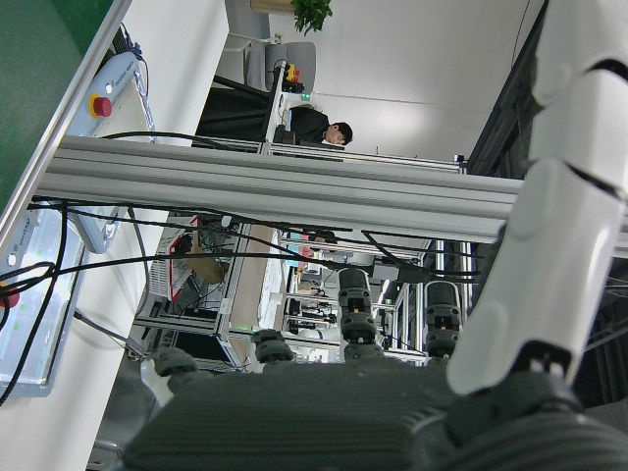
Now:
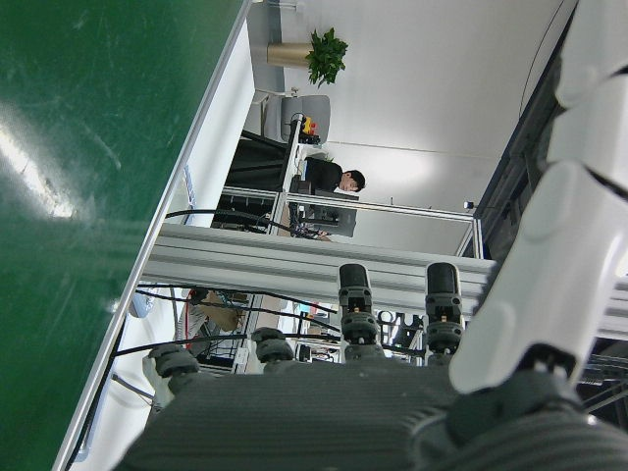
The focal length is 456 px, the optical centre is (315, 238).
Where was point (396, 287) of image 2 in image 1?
[346, 201]
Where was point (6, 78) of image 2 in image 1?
out of view
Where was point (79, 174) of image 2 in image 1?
out of view
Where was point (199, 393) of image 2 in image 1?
on the gripper
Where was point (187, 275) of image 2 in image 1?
[125, 191]
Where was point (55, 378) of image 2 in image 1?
out of view
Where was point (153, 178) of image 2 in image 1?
[54, 60]
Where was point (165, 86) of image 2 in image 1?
out of view
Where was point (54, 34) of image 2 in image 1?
out of view
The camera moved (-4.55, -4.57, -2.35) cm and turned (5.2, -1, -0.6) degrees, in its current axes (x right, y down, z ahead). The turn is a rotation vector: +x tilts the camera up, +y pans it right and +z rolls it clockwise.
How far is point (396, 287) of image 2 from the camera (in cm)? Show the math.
Same point in image 1: (346, 201)
Lens distortion: small
Without the rotation = (346, 201) rotated by (-5.2, 1, 0.6) degrees = (354, 243)
Parallax in y = 243 - 287 = -44 px
Pixels from centre = 243 - 238 = 5 px
Depth = (focal length × move down - pixels from centre × move ahead) / parallax = (456 × (-4.57) - 5 × (-2.35)) / (-44) = (-2083.92 - (-11.75)) / (-44) = -2072.17 / (-44) = 47.1 cm
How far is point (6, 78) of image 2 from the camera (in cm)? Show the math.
Same point in image 1: out of view, so can't triangulate
Estimated depth ≈ 18.1 cm
